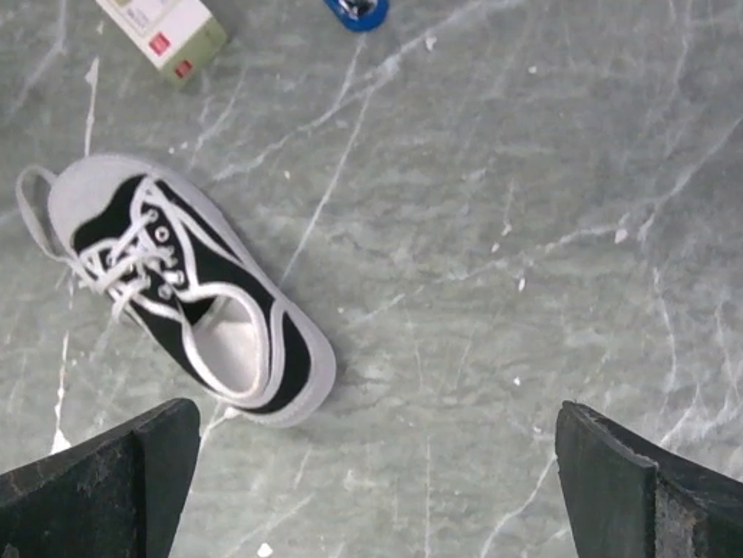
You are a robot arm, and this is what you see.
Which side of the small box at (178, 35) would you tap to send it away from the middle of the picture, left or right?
right
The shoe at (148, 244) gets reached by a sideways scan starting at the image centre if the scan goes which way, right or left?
left
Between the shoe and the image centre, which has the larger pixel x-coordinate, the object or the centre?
the centre
